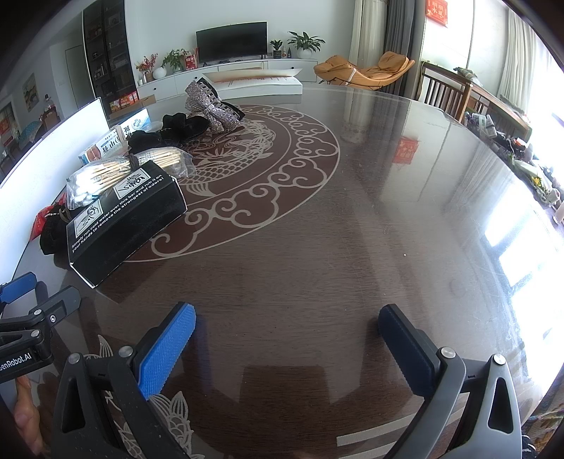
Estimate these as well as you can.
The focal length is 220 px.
The z-distance from the camera to the sequinned bow at [208, 106] is 22.2 cm.
The depth of the point at [198, 291] is 12.8 cm.
From the camera's viewpoint, the closer of the black box at [123, 222] and the point at [430, 99] is the black box at [123, 222].
The z-distance from the camera to the flat white box at [254, 83] is 37.0 cm.
In the depth comparison of the point at [183, 205] and the point at [378, 397], the closer one is the point at [378, 397].
